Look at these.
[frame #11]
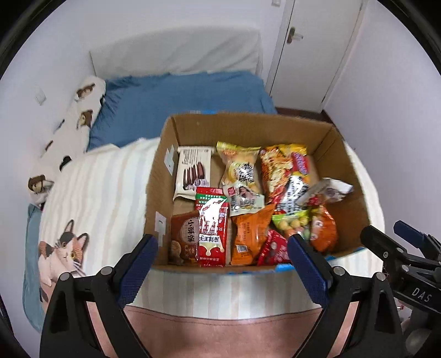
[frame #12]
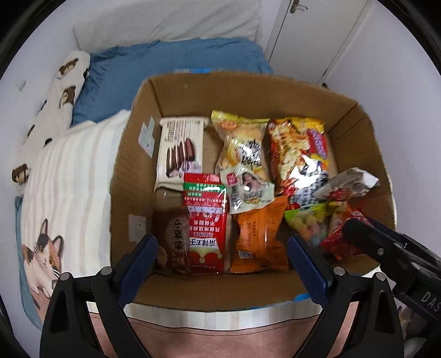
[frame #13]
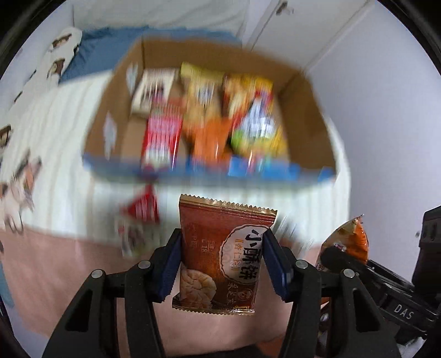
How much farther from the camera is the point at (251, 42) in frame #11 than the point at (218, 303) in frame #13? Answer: 0.920 m
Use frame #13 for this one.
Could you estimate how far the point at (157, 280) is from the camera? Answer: 0.067 m
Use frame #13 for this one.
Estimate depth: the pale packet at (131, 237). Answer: 0.240 m
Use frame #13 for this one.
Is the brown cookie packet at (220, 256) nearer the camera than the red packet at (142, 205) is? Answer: yes
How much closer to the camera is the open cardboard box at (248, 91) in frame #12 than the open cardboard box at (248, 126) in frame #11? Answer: 0.098 m
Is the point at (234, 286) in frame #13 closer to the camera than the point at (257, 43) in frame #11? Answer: yes
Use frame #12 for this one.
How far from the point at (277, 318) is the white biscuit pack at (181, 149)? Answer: 0.299 m
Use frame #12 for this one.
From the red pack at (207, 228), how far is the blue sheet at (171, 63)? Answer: 1.021 m
